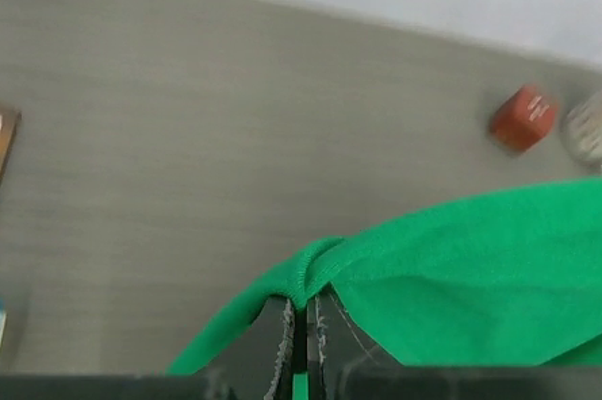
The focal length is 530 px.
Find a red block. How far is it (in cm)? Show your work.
Pixel: (522, 120)
Opposite edges: (502, 142), (546, 99)
Apparent size = sqrt((546 - 502)**2 + (142 - 99)**2) = 62 px
Actual size ~ 7.6 cm
Depth = focal length * actual size / apparent size = 530 * 7.6 / 62 = 65.0 cm
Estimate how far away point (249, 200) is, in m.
0.582
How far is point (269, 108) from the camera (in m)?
0.625
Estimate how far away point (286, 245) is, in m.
0.578
